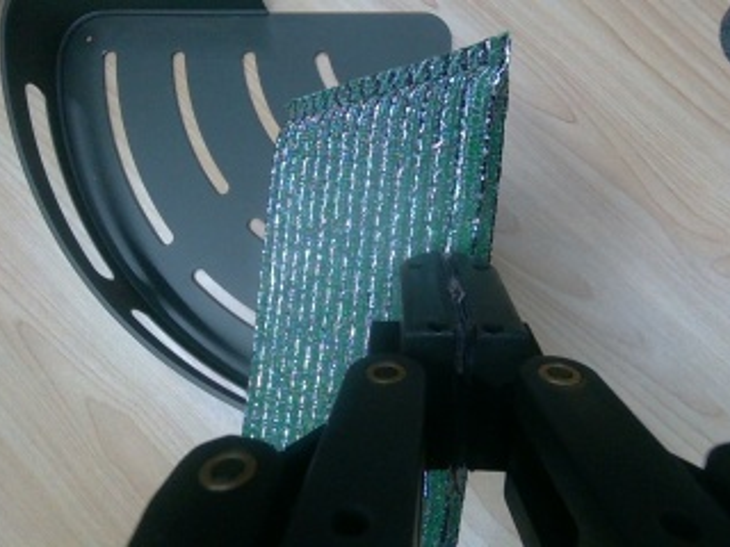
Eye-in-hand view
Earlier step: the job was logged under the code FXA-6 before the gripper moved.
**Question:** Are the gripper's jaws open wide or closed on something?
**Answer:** They are closed on something.

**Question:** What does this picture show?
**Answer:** A black gripper holds a glittery green and silver pad over a light wood-grain surface, next to a dark slotted tray.

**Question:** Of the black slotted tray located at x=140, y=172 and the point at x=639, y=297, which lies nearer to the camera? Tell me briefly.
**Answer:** The point at x=639, y=297 is closer.

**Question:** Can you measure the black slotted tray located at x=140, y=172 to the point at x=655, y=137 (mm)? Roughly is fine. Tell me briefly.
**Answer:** Somewhere around 276 millimeters.

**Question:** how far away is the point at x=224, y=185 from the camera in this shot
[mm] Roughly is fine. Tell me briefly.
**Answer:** The point at x=224, y=185 sits about 272 millimeters away.

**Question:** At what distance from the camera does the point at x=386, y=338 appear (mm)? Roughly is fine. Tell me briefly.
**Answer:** I'd estimate 94 millimeters.

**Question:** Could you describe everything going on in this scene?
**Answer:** A black robotic gripper is holding a flat, shiny green and silver pad that looks like a scouring sponge. Behind it, a dark corner-shaped tray with curved slots rests on a light wood-grain surface.

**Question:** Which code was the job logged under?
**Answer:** FXA-6

